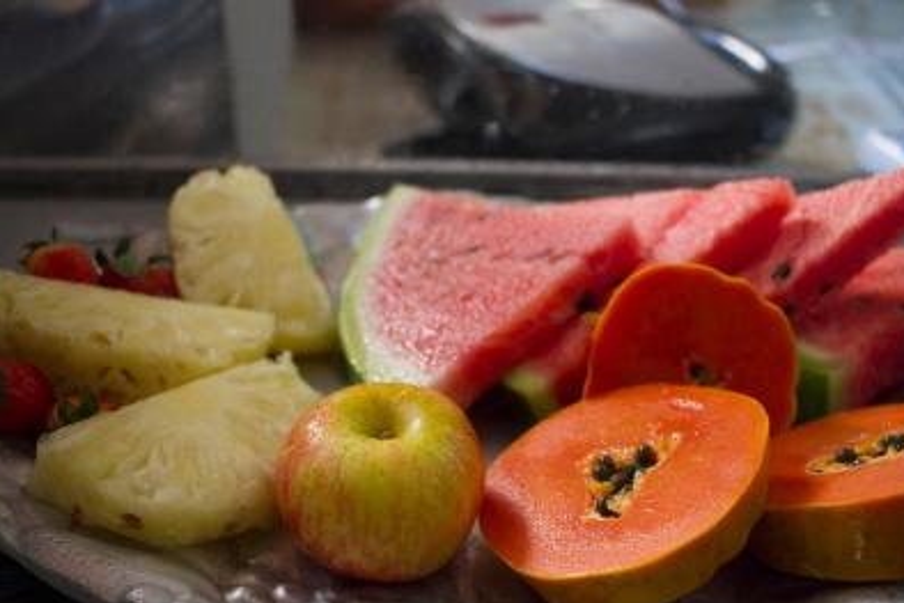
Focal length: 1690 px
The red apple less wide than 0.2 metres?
Yes.
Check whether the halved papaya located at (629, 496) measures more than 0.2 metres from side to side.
No.
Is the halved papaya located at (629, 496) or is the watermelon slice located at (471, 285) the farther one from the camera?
The watermelon slice.
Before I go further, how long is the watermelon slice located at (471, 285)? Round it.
Approximately 0.13 metres.
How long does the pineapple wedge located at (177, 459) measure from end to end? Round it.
Approximately 0.10 metres.
